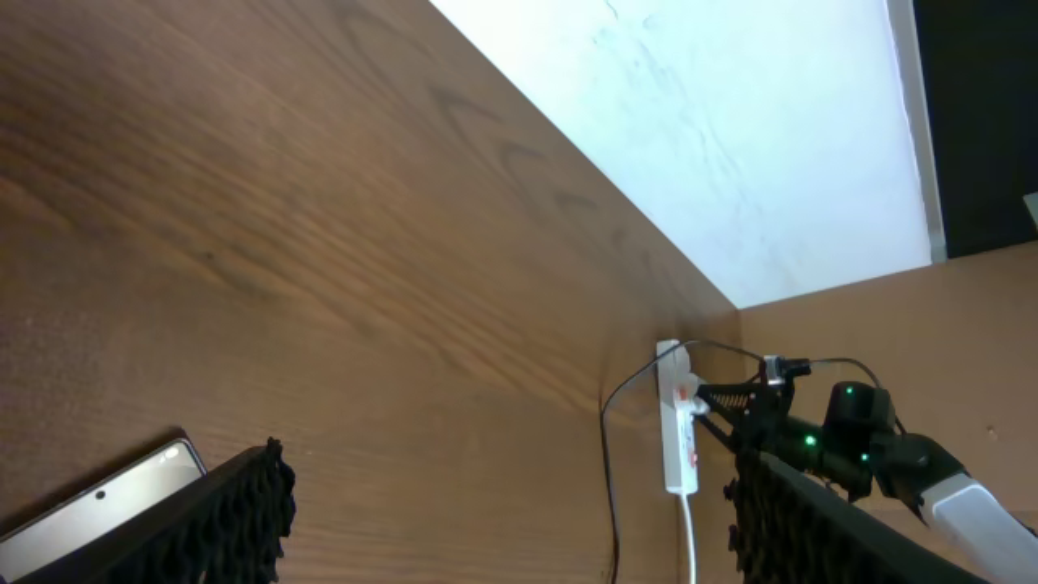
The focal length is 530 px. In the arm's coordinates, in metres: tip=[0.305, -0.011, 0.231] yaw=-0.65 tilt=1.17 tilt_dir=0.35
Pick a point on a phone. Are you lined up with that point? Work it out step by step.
Phone: at (109, 503)
Where the gripper would land if it went straight down: (89, 508)
Offset right in the image ≈ 0.007 m
Offset up in the image ≈ 0.003 m
Image right, in the arm's axes = (cos(yaw), sin(yaw)) = (cos(-0.65), sin(-0.65)) = (0.796, -0.605)
Image up, in the arm's axes = (-sin(yaw), cos(yaw)) = (0.605, 0.796)
Move = offset right × image right + offset up × image up = 0.007 × (0.796, -0.605) + 0.003 × (0.605, 0.796) = (0.007, -0.002) m
Target = tip + move = (0.305, -0.011) + (0.007, -0.002) = (0.312, -0.013) m
Length of the move = √(0.007² + (-0.002)²) = 0.007 m
Lined up (within 0.02 m)? 0.007 < 0.02, so yes
